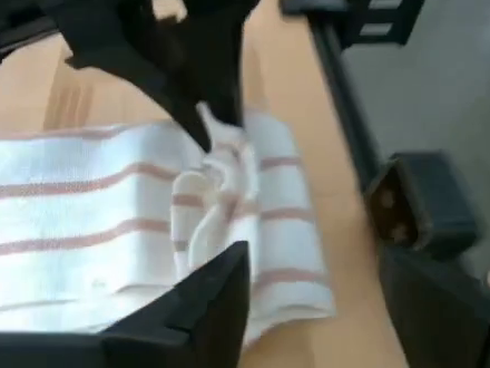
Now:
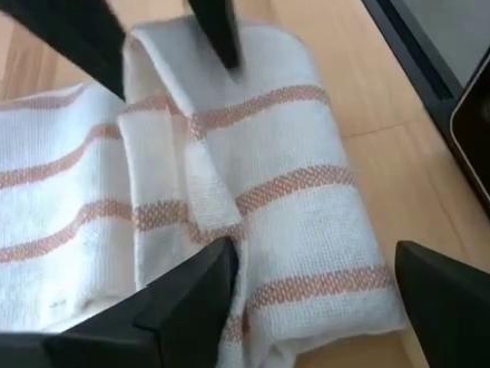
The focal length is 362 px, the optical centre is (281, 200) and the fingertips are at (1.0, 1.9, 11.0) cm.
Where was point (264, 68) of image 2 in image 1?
[263, 143]
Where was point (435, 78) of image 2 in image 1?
[370, 164]
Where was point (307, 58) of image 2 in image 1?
[292, 140]
